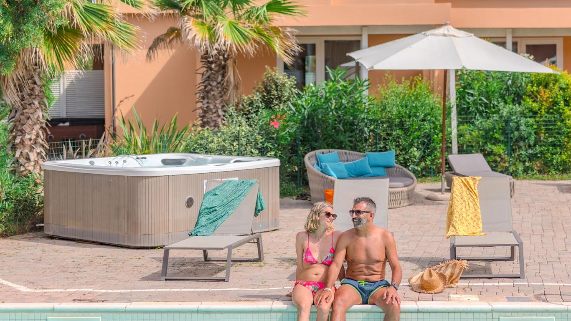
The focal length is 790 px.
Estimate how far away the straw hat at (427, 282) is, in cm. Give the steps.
Opposite edges: (408, 280), (447, 280)
Physical size ≈ 35.6 cm
Size in pixels = 447 - 408 = 39 px
Depth = focal length * physical size / size in pixels = 790 * 35.6 / 39 = 721.1 cm
